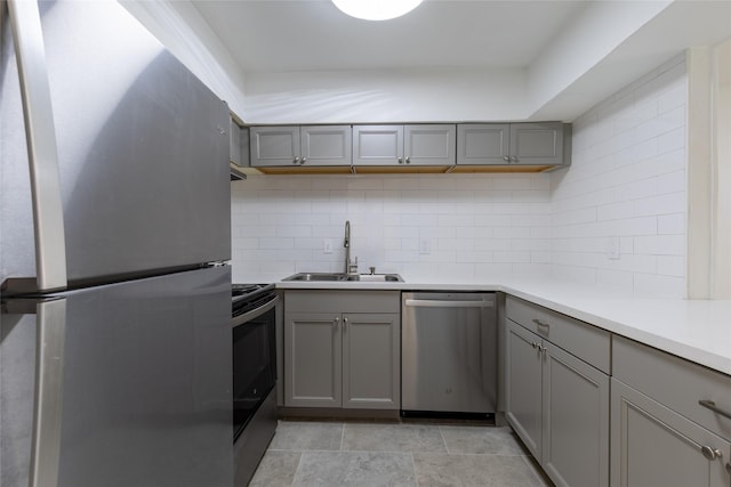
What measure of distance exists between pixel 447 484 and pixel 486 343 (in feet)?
2.72

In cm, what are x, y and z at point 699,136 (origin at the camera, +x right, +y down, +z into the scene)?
(155, -50, 148)

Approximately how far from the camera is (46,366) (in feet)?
1.25

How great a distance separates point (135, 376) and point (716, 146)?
2331 millimetres

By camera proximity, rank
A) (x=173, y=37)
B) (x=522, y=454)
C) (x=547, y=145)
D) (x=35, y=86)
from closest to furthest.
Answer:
1. (x=35, y=86)
2. (x=173, y=37)
3. (x=522, y=454)
4. (x=547, y=145)

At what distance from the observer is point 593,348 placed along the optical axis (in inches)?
47.2

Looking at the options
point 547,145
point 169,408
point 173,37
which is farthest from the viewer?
point 547,145

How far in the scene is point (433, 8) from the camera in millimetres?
1768

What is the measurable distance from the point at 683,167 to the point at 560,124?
3.24 feet

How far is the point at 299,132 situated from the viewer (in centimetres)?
240

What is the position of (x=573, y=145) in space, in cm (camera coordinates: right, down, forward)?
(154, -72, 235)

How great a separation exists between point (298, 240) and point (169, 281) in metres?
2.06

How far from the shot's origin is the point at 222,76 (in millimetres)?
2035

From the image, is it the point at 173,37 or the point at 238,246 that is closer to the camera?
the point at 173,37

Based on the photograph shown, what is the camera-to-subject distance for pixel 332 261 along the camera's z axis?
107 inches

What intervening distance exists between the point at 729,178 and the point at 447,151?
57.3 inches

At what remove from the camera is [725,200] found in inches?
58.2

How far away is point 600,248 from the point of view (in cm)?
204

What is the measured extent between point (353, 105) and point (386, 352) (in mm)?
1798

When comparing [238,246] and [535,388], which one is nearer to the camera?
[535,388]

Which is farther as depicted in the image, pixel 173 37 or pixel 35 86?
pixel 173 37

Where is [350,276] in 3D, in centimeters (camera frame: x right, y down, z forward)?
(-12, 27, 257)

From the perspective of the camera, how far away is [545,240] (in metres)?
2.65
